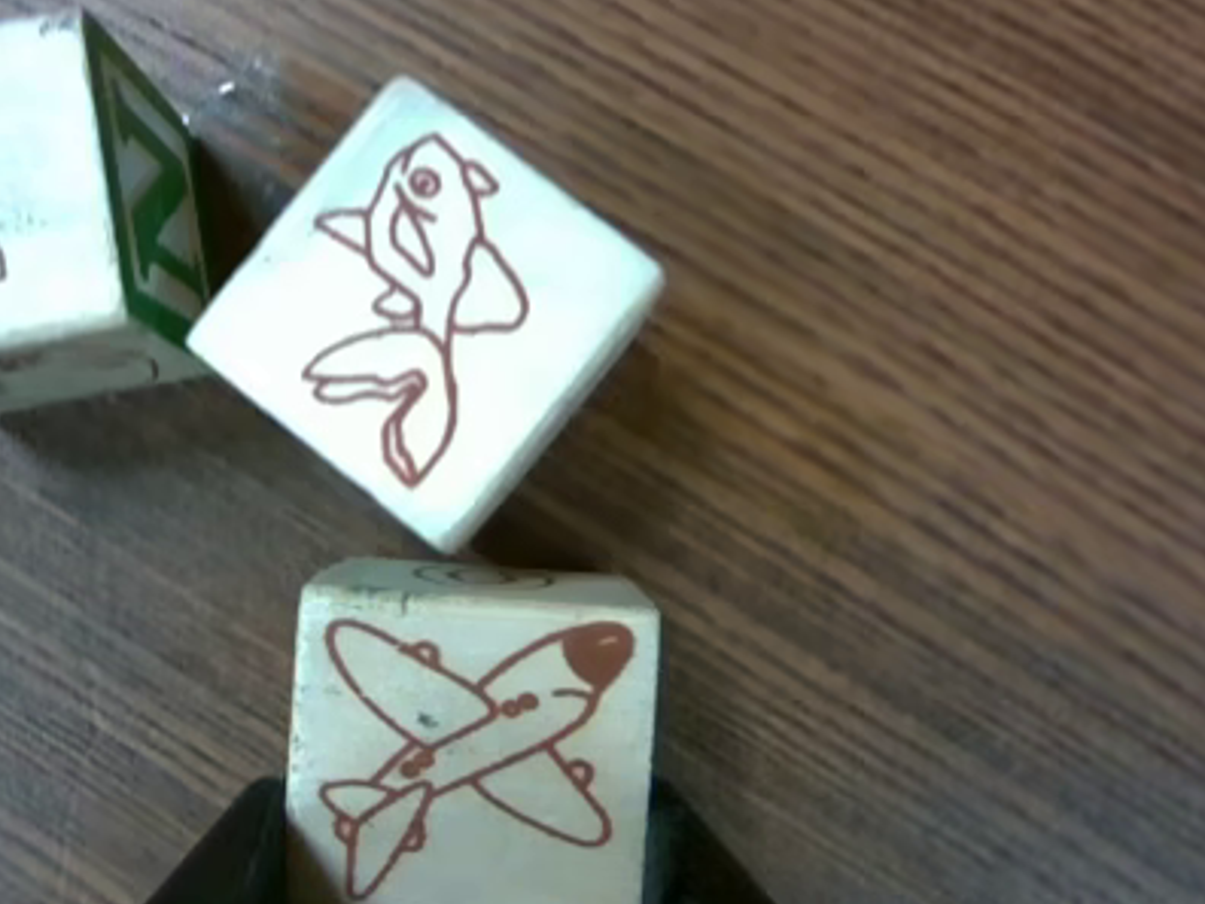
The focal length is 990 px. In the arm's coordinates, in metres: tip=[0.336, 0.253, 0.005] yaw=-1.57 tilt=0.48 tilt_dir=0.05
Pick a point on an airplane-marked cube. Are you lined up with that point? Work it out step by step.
Airplane-marked cube: at (479, 668)
Where the gripper would land: (463, 828)
Gap right in the image ≈ 0.002 m
Gap up in the image ≈ 0.017 m
Image right, in the arm's axes = (cos(yaw), sin(yaw)) = (cos(-1.57), sin(-1.57)) = (0.001, -1.000)
Image up, in the arm's axes = (-sin(yaw), cos(yaw)) = (1.000, 0.001)
Move = gap right · image right + gap up · image up = 0.002 · (0.001, -1.000) + 0.017 · (1.000, 0.001) = (0.017, -0.002) m
Goal = tip + move = (0.336, 0.253) + (0.017, -0.002) = (0.353, 0.251) m
Distance to move = √(0.017² + (-0.002)²) = 0.017 m
Lined up (within 0.02 m)? 0.017 < 0.02, so yes
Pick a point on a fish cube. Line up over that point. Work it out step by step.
Fish cube: at (424, 318)
Where the gripper would land: (463, 828)
Gap right in the image ≈ -0.003 m
Gap up in the image ≈ 0.046 m
Image right, in the arm's axes = (cos(yaw), sin(yaw)) = (cos(-1.57), sin(-1.57)) = (0.001, -1.000)
Image up, in the arm's axes = (-sin(yaw), cos(yaw)) = (1.000, 0.001)
Move = gap right · image right + gap up · image up = -0.003 · (0.001, -1.000) + 0.046 · (1.000, 0.001) = (0.046, 0.003) m
Goal = tip + move = (0.336, 0.253) + (0.046, 0.003) = (0.382, 0.256) m
Distance to move = √(0.046² + 0.003²) = 0.046 m
Already lined up (within 0.02 m)? 0.046 ≥ 0.02, so no
